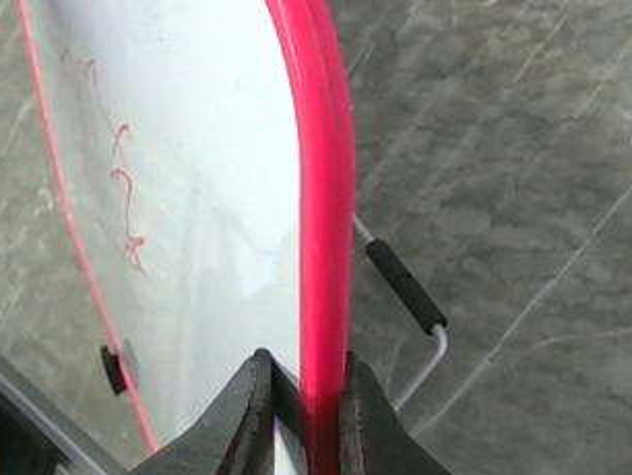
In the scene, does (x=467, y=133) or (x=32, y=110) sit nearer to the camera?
(x=467, y=133)

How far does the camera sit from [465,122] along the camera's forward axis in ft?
1.189

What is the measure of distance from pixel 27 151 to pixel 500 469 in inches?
17.33

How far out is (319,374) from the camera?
0.129 metres

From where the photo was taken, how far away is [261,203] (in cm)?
15.1

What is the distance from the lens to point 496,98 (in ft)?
1.160

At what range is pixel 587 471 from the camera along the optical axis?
301 millimetres

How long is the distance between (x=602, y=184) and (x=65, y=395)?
0.377 metres

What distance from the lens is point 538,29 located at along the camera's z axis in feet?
1.134

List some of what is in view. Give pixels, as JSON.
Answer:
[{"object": "wire stand", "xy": [401, 286]}]

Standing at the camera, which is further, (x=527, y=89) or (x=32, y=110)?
(x=32, y=110)

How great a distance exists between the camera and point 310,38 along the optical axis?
119mm

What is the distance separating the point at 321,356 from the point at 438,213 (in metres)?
0.243

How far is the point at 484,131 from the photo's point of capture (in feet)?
1.164

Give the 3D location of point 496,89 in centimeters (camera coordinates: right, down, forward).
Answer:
(7.9, -6.4, 35.4)

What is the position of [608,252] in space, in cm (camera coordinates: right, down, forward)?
(11.3, 0.6, 30.9)

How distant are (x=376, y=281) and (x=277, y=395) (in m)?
0.235

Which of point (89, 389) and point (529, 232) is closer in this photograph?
point (529, 232)
